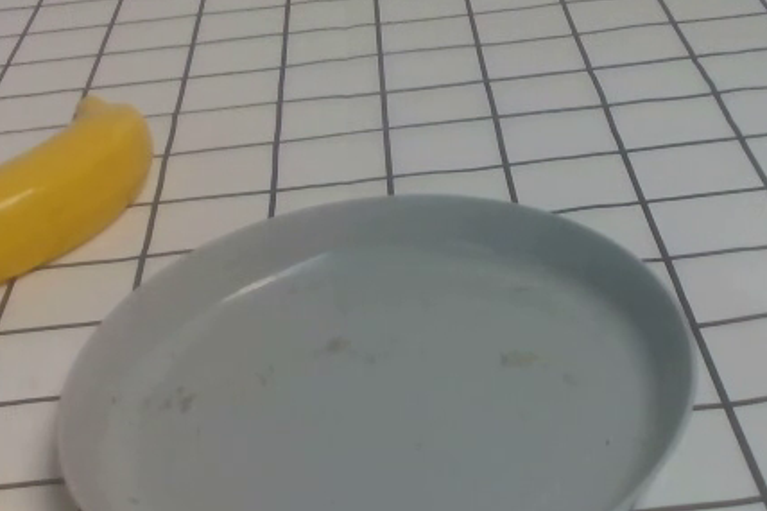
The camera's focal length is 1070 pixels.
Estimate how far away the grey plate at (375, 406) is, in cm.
30.5
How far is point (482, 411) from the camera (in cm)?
32.6
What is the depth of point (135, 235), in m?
0.417
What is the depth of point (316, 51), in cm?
53.1
